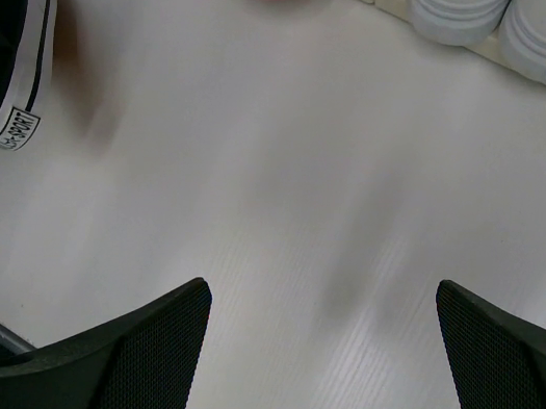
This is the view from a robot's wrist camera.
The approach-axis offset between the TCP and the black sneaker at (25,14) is 9.0 in.
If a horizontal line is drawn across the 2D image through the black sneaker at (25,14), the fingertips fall below it.
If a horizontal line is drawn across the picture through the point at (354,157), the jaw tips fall below it.
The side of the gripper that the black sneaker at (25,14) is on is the left.
